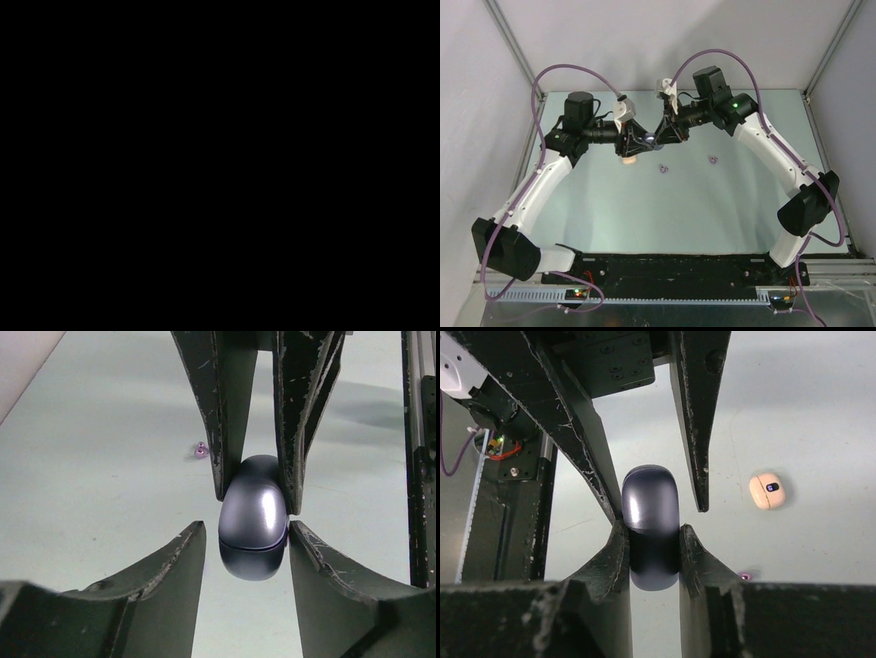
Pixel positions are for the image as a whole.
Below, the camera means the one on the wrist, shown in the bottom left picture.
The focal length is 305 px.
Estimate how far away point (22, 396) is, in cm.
55.9
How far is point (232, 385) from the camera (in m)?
0.12
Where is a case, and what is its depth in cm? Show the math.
Location: (253, 524)
Edge pixels: (246, 580), (262, 454)
Size in the image = sqrt((262 - 246)**2 + (580 - 454)**2) = 127 px
True size ~ 5.4 cm
Depth = focal length * true size / size in the image = 305 * 5.4 / 127 = 13.0 cm
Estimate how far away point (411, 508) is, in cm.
47.5
